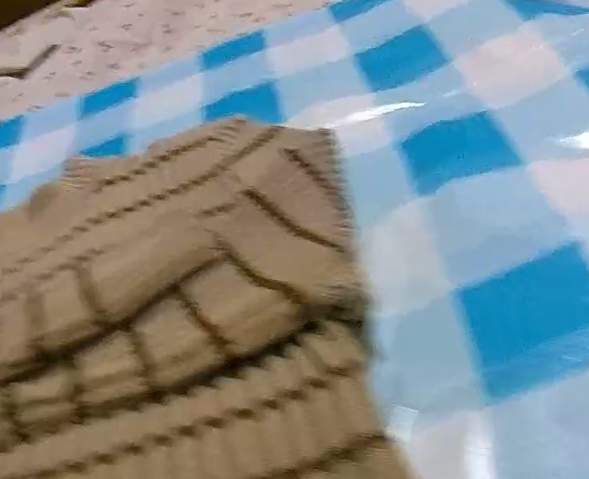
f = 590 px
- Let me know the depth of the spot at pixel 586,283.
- Approx. 0.195 meters.
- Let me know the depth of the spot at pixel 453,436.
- Approx. 0.185 meters.
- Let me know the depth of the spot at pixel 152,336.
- Approx. 0.230 meters.
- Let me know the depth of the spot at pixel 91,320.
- Approx. 0.237 meters.
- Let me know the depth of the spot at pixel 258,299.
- Approx. 0.222 meters.
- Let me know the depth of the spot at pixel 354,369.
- Approx. 0.195 meters.
